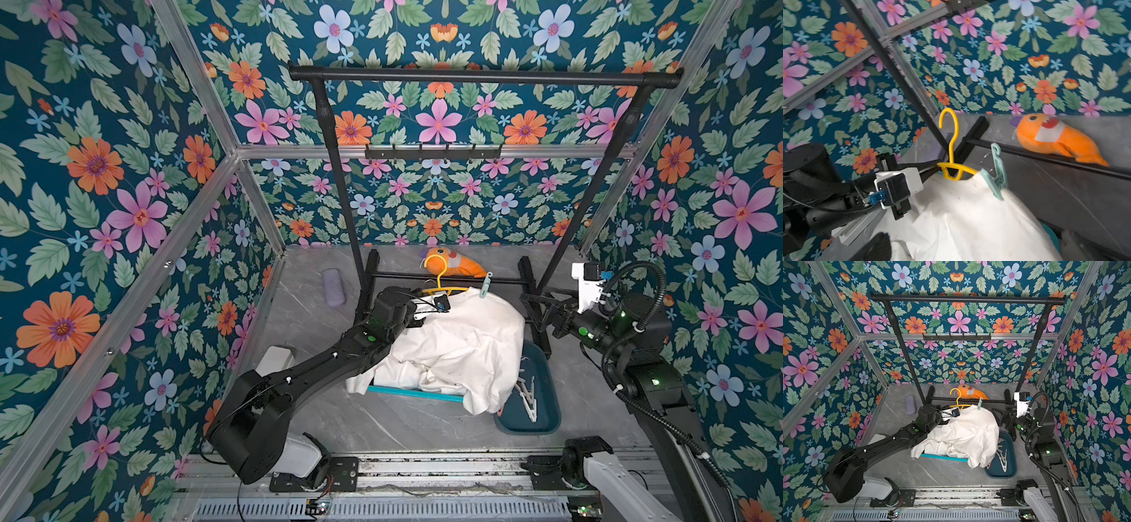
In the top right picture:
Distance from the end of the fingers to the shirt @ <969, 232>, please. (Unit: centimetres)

~18.5 centimetres

